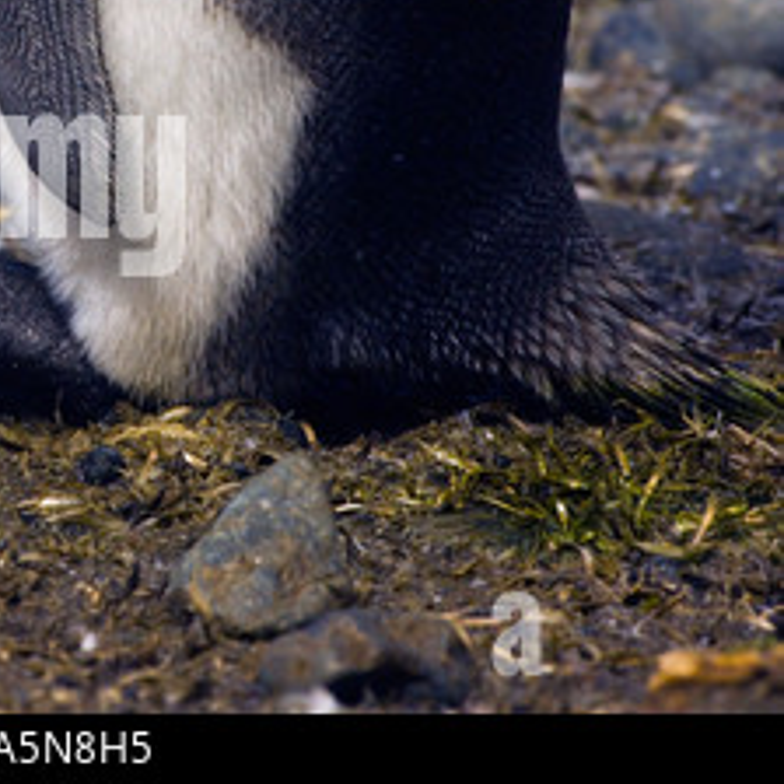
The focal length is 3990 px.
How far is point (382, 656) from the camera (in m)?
3.867
